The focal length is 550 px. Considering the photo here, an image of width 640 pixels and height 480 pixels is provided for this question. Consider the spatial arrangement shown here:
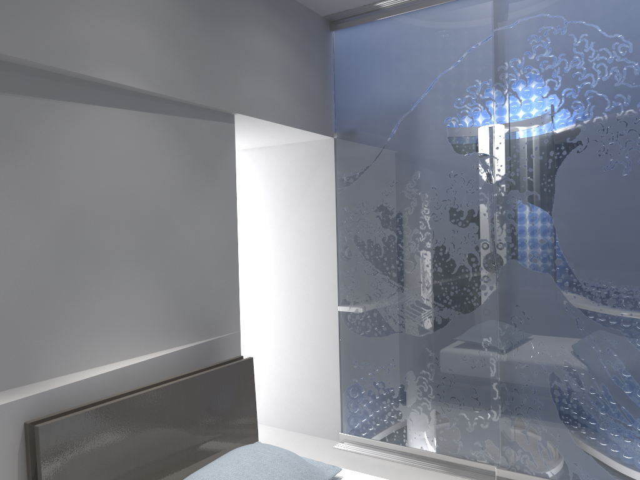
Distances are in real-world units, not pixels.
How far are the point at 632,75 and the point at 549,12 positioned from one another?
1.74ft

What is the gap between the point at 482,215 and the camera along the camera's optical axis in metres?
3.08

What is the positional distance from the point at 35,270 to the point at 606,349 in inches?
101

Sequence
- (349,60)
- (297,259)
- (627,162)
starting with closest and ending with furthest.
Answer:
(627,162)
(349,60)
(297,259)

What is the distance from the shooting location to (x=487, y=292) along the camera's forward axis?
307cm

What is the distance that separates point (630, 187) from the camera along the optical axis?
2.66 metres

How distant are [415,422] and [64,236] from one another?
2285mm

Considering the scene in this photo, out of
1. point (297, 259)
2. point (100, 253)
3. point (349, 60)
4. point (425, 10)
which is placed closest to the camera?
point (100, 253)

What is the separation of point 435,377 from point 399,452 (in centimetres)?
55

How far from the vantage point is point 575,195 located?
2789 mm

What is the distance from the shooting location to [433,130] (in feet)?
10.5

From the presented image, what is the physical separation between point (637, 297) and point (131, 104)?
247cm

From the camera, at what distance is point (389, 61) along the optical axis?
335cm

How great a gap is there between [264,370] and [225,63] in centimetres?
222

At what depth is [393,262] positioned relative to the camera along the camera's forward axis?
3.38 metres

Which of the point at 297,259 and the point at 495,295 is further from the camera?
the point at 297,259

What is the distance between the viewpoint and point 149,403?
2.07 meters

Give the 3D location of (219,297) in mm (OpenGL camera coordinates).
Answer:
(-490, -282, -2706)

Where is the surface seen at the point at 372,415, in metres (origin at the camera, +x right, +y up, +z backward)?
(0.33, -1.11, -3.50)

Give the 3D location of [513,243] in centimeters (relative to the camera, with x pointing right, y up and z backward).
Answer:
(103, -2, -297)

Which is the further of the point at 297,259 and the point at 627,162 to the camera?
the point at 297,259

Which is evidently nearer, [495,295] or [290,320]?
[495,295]

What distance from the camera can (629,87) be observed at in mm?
2646
